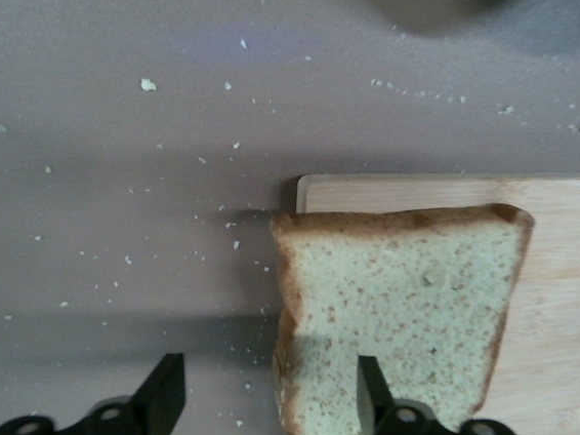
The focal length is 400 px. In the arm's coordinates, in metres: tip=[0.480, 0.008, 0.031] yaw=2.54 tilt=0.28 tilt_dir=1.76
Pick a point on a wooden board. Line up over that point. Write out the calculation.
Wooden board: at (575, 288)
Going straight down, the gripper lands at: (262, 326)
Offset right in the image ≈ 0.171 m
Offset up in the image ≈ 0.007 m
Image right, in the arm's axes = (cos(yaw), sin(yaw)) = (cos(2.54), sin(2.54)) = (-0.824, 0.566)
Image up, in the arm's axes = (-sin(yaw), cos(yaw)) = (-0.566, -0.824)
Move = offset right × image right + offset up × image up = 0.171 × (-0.824, 0.566) + 0.007 × (-0.566, -0.824) = (-0.145, 0.091) m
New position = tip + move = (0.480, 0.008) + (-0.145, 0.091) = (0.335, 0.099) m
Length of the move = √((-0.145)² + 0.091²) = 0.171 m
Lined up to begin with (within 0.02 m)? 0.171 ≥ 0.02, so no
